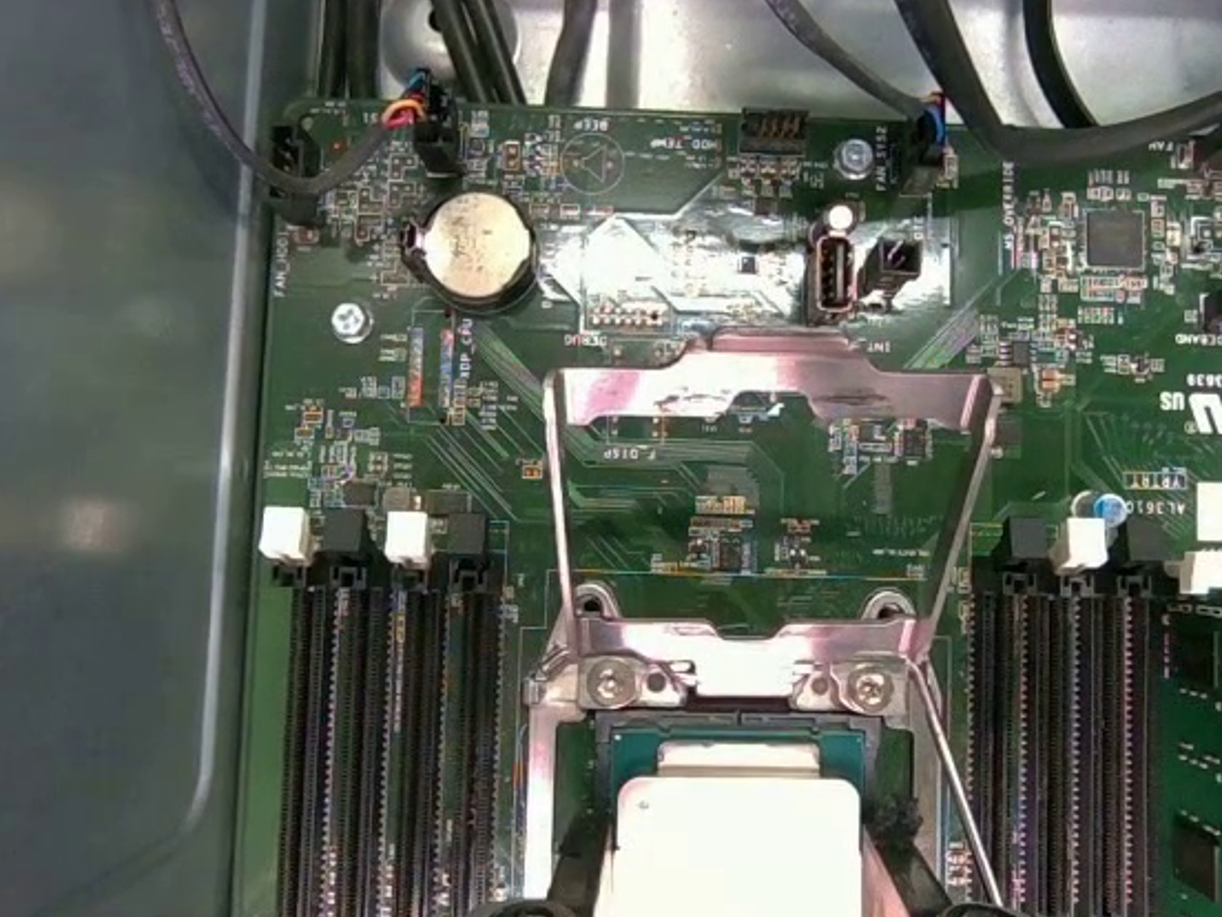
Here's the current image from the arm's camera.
### Moving the chip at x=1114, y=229 toward the green motherboard at x=1198, y=765: up or down, as seen in the picture?
down

### camera fixed. does the chip move left or right to get centred horizontally?
left

